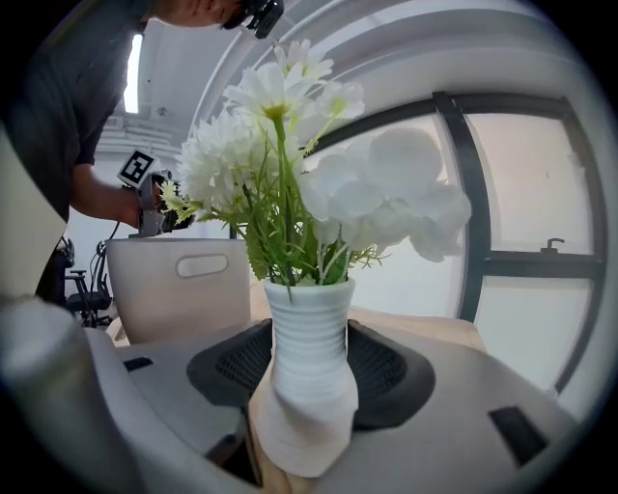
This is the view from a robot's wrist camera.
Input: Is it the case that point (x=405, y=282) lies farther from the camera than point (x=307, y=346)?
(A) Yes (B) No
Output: (A)
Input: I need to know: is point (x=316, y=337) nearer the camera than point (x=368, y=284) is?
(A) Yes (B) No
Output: (A)
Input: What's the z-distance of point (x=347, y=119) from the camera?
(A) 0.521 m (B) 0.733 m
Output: (B)
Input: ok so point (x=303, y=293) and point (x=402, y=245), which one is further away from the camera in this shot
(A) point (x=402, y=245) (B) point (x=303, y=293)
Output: (A)
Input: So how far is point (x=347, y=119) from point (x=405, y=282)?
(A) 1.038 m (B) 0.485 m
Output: (A)
